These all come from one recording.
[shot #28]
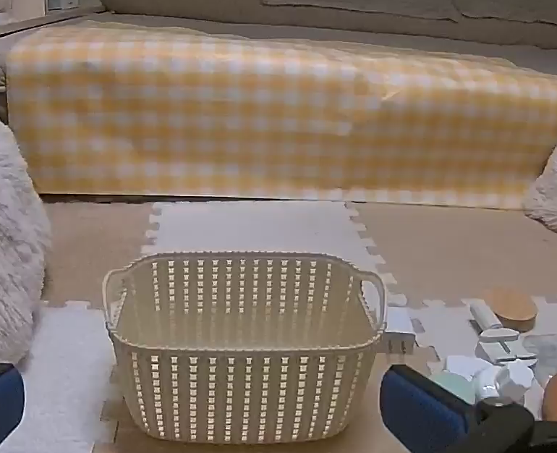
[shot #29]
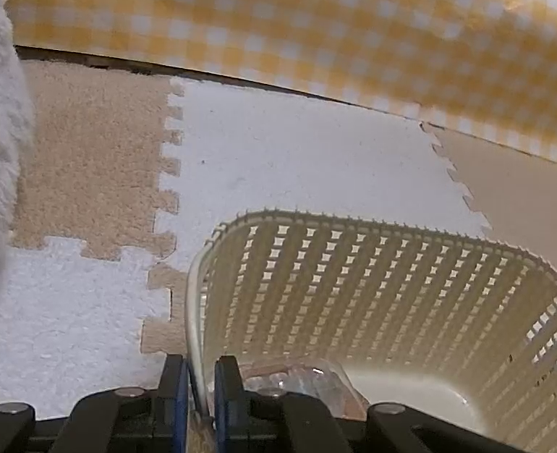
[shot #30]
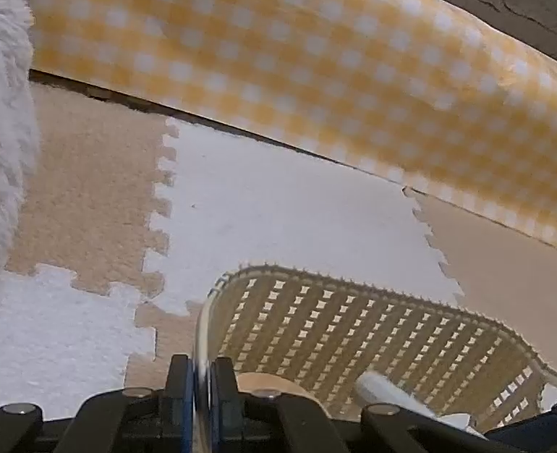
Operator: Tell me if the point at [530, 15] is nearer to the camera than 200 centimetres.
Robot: yep
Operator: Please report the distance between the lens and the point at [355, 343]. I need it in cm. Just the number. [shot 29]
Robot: 28.6
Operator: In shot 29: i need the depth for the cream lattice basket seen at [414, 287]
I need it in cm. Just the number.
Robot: 26.9
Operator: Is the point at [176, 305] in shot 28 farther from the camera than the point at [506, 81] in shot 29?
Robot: nope
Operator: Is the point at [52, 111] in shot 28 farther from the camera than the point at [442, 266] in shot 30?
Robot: yep
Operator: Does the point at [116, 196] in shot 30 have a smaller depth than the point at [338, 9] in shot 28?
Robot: yep
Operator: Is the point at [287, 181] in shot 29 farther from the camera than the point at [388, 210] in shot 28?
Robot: nope
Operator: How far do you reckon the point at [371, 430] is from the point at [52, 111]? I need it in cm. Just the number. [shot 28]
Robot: 60.3
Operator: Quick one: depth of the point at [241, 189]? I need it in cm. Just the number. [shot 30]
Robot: 48.7
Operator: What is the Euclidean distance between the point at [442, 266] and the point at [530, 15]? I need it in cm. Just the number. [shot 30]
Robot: 153.2
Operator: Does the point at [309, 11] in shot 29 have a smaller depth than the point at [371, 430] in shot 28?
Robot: nope
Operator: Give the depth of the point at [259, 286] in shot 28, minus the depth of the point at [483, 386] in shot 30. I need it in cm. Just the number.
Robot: 18.1
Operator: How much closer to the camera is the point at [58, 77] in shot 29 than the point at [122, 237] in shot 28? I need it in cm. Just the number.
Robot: 20.0
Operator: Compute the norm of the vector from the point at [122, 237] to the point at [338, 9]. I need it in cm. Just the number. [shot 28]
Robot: 133.0
